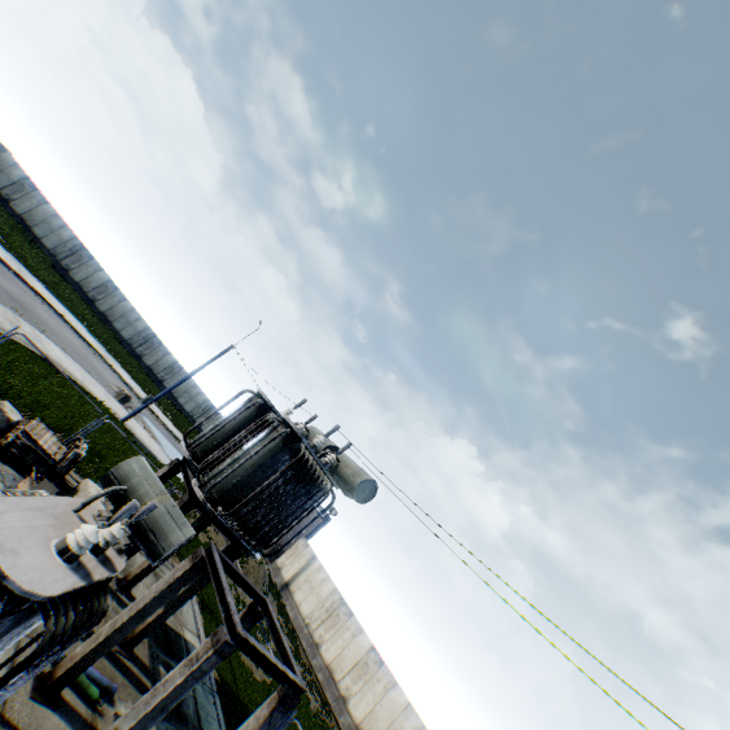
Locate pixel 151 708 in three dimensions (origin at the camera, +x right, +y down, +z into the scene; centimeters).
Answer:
(-328, 524, 640)

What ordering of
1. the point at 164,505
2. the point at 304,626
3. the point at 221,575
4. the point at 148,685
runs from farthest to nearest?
1. the point at 304,626
2. the point at 148,685
3. the point at 221,575
4. the point at 164,505

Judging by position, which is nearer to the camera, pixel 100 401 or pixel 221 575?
pixel 221 575

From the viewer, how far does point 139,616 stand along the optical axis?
8182 millimetres

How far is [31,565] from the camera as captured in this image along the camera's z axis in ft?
15.4

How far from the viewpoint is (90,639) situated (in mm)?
8047

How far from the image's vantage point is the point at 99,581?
6.05 m

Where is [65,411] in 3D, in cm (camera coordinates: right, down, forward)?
(-1247, 193, 1697)

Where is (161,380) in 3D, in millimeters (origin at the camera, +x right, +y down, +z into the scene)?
(-23598, 1784, 47340)

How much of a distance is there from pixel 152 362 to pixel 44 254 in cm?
1439

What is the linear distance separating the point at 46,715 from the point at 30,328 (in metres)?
19.3

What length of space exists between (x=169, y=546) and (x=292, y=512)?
160 inches

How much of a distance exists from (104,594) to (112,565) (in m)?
0.37

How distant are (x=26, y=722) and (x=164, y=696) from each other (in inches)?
110

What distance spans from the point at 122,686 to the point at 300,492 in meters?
5.82

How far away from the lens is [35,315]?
23.8 meters

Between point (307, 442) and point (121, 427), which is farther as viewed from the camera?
point (121, 427)

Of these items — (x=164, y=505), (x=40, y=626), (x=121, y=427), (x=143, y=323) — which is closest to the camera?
(x=164, y=505)

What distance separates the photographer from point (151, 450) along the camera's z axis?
25.7 metres

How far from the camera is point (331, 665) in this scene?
25247 mm

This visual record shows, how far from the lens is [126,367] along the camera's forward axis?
3712cm

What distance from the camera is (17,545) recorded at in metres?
4.72

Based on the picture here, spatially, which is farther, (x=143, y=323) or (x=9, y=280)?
(x=143, y=323)
